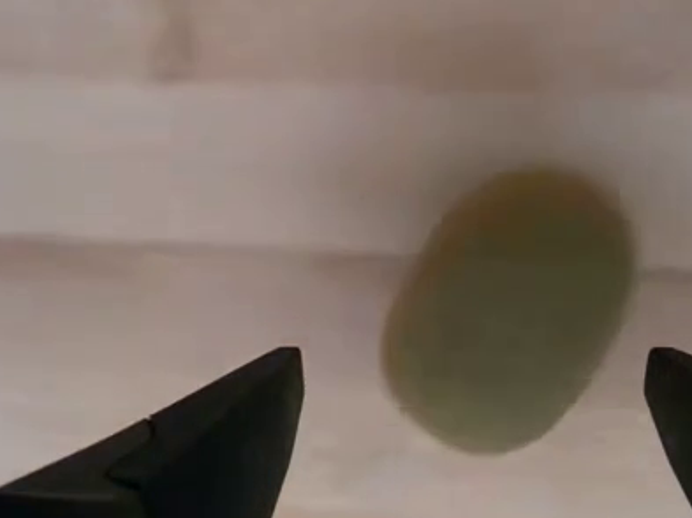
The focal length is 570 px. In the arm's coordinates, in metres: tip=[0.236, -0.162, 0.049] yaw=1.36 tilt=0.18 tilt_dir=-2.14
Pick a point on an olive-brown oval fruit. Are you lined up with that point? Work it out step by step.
Olive-brown oval fruit: pixel (511, 302)
Spot straight below the gripper: (498, 285)
Error right in the picture ≈ 0.004 m
Error up in the picture ≈ -0.005 m
Picture right, in the arm's axes = (cos(yaw), sin(yaw)) = (cos(1.36), sin(1.36)) = (0.209, 0.978)
Picture up, in the arm's axes = (-sin(yaw), cos(yaw)) = (-0.978, 0.209)
Move = error right × picture right + error up × picture up = 0.004 × (0.209, 0.978) + (-0.005) × (-0.978, 0.209) = (0.006, 0.003) m
New position = tip + move = (0.236, -0.162) + (0.006, 0.003) = (0.242, -0.159) m
Length of the move = √(0.006² + 0.003²) = 0.007 m
Lined up (within 0.02 m)? 0.007 < 0.02, so yes
